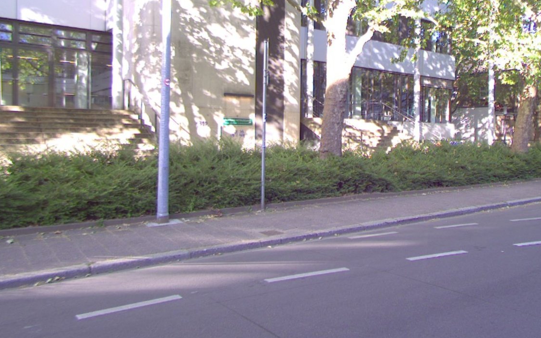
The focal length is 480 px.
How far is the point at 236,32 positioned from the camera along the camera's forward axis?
59.2 ft

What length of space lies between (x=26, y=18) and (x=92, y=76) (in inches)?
156

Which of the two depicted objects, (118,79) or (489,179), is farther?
(118,79)

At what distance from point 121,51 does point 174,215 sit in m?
10.1

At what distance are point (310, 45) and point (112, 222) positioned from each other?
49.2 ft

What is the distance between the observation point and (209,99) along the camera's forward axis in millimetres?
17626

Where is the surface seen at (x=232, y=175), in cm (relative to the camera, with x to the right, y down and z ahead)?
(-73, 11, 963)

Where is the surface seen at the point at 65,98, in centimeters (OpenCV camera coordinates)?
(-803, -272, 1992)

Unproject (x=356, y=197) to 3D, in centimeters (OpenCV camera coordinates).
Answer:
(198, 63, 1088)

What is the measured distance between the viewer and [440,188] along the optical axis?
12.6 meters

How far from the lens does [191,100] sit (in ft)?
56.6

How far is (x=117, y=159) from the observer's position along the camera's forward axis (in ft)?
31.5

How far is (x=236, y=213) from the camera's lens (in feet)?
29.9

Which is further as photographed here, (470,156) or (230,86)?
(230,86)

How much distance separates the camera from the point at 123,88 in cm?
1770

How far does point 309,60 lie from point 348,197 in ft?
38.3

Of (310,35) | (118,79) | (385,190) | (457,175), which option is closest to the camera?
(385,190)

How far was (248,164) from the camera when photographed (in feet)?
35.1

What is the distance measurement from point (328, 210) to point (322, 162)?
6.15 ft

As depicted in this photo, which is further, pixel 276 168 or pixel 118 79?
pixel 118 79

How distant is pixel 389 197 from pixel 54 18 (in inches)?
591

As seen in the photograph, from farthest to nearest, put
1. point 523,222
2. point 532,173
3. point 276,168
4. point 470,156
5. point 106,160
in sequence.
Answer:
point 532,173, point 470,156, point 276,168, point 106,160, point 523,222

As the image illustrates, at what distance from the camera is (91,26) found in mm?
19938
